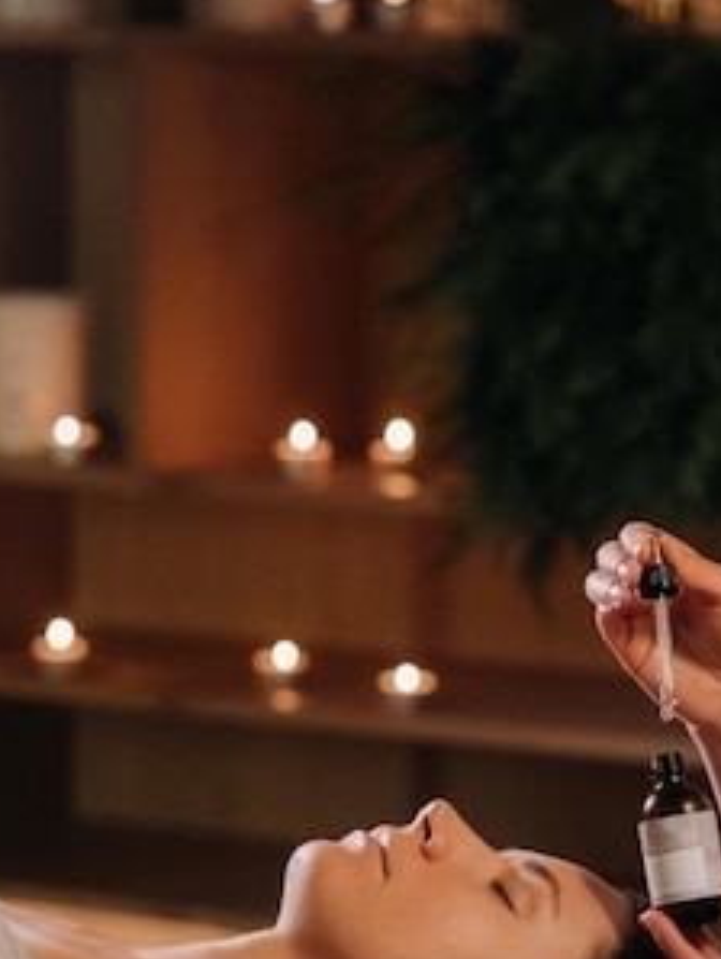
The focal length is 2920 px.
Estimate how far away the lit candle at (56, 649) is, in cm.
401.2
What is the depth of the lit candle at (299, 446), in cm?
382.8
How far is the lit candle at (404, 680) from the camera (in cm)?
380.1
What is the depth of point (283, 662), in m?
3.975
